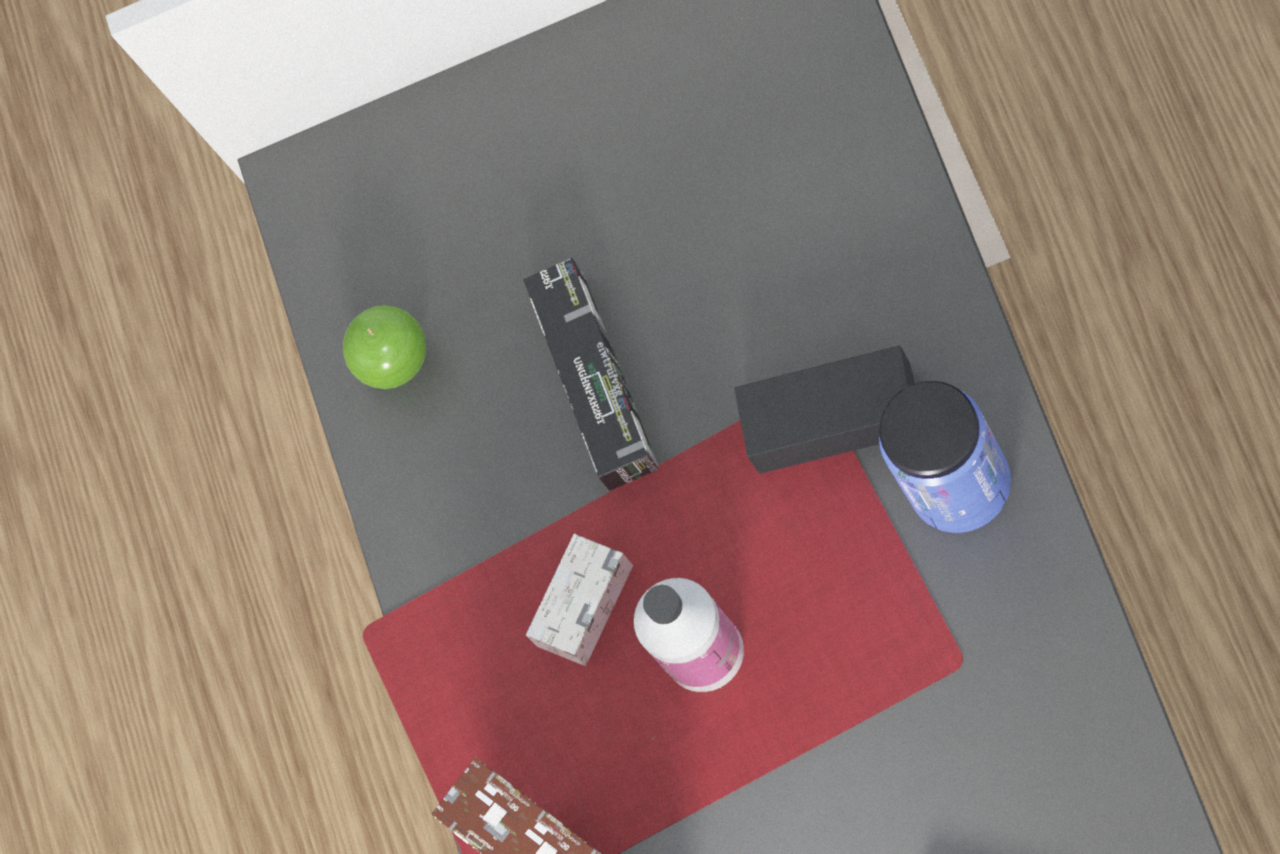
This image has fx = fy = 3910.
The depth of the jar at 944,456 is three hundred thirteen centimetres.
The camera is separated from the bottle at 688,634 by three hundred seventeen centimetres.
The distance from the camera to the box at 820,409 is three hundred twenty-eight centimetres.
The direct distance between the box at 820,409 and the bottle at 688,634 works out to twenty-four centimetres.
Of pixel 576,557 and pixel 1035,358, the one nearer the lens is pixel 576,557.
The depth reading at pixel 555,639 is three hundred twenty-eight centimetres.
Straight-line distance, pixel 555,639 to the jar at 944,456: thirty-eight centimetres.
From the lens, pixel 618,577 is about three hundred thirty-one centimetres away.
